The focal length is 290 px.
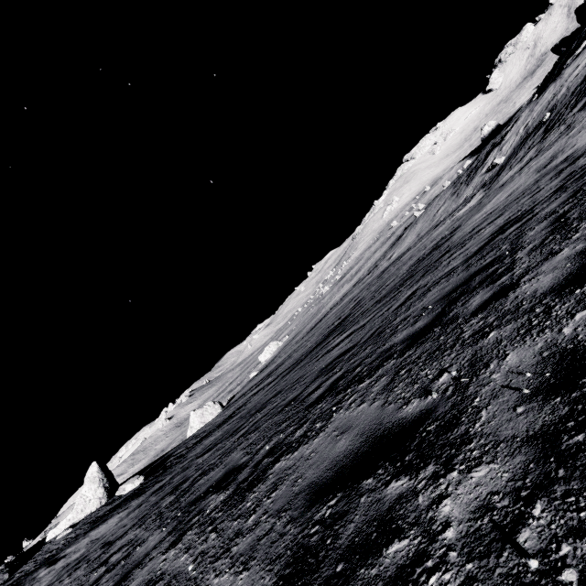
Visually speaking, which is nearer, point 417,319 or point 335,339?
point 417,319

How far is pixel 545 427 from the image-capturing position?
1.42 meters

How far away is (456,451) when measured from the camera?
5.61 ft

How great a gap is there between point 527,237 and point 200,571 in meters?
6.29

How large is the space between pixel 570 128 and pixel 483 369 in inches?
781

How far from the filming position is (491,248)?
20.7ft

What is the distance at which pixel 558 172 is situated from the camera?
9625 millimetres

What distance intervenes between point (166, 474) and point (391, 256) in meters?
35.8

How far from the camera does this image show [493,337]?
256 centimetres

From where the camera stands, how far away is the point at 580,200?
4.50 metres

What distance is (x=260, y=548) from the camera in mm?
2365

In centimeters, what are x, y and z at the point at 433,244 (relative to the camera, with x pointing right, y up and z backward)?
(836, 292, -1744)

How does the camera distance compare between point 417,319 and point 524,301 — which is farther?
point 417,319

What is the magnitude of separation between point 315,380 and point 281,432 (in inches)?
95.5

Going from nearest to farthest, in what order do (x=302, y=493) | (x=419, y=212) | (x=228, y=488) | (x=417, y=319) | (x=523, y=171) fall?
(x=302, y=493)
(x=228, y=488)
(x=417, y=319)
(x=523, y=171)
(x=419, y=212)

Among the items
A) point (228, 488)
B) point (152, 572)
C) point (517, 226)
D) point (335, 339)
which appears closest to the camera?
point (152, 572)

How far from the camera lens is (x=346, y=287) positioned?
196 feet

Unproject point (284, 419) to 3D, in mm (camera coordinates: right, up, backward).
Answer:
(-176, -2565, -5926)

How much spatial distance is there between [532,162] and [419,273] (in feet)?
33.8

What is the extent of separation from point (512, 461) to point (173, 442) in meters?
85.6

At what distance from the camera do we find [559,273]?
2.76 m

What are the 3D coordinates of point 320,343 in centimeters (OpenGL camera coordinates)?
(156, -283, -1634)

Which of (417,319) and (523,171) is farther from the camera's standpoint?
(523,171)
